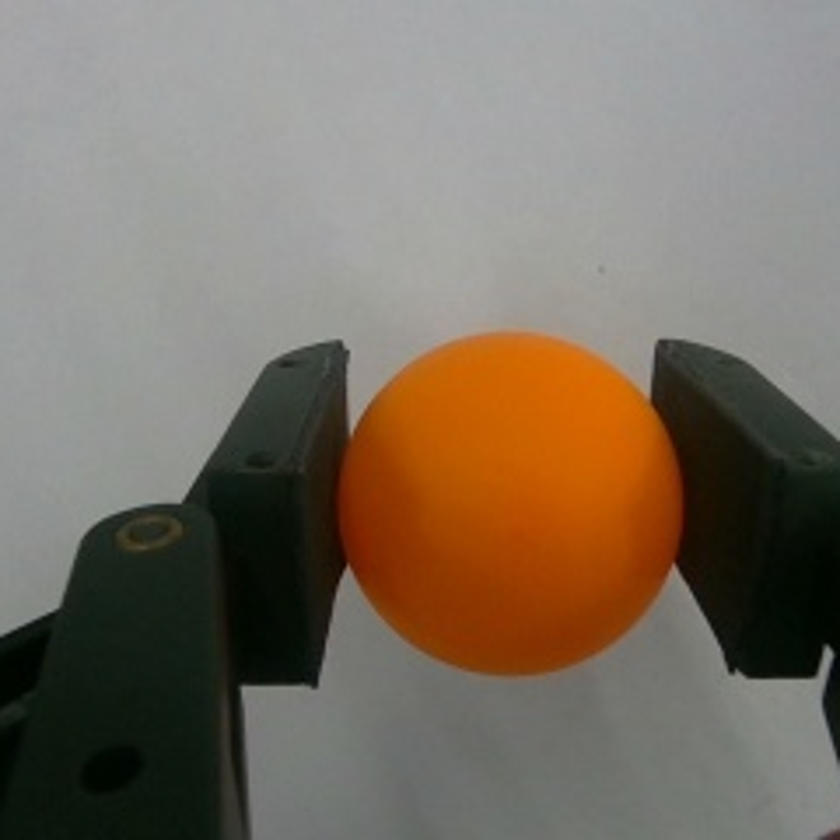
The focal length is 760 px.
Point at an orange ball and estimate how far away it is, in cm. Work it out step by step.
Position in the image: (512, 505)
Edges: (341, 504), (680, 504)
Size in the image = 680 - 341 = 339 px
Physical size ≈ 4.2 cm
Depth = focal length × physical size / size in the image = 760 × 4.2 / 339 = 9.4 cm
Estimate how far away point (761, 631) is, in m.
0.081
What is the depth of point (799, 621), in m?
0.081
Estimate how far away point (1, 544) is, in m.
0.160
